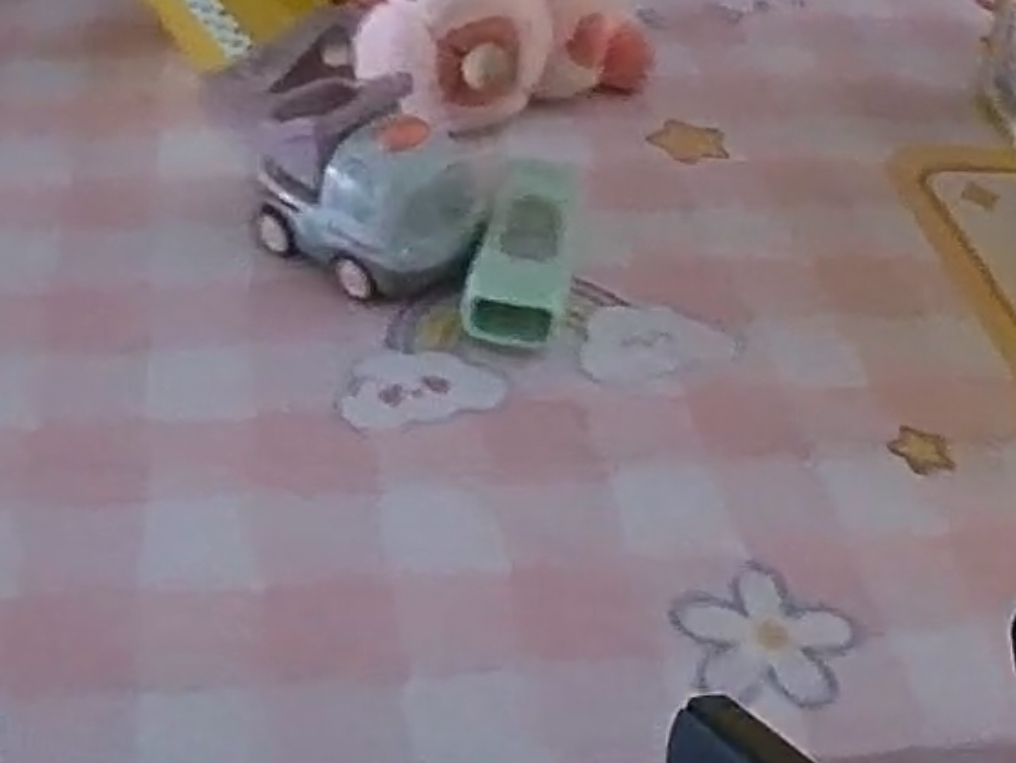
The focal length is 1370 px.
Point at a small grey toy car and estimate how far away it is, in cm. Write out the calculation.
Location: (365, 194)
Opposite edges: (261, 189), (486, 189)
Size in the image = 486 - 261 = 225 px
True size ≈ 6.0 cm
Distance from the camera = focal length · true size / size in the image = 1370 · 6.0 / 225 = 36.5 cm
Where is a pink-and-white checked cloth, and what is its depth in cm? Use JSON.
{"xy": [325, 614], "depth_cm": 27.9}
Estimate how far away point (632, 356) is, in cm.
34.1
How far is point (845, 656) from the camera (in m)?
0.270
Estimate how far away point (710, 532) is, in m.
0.296
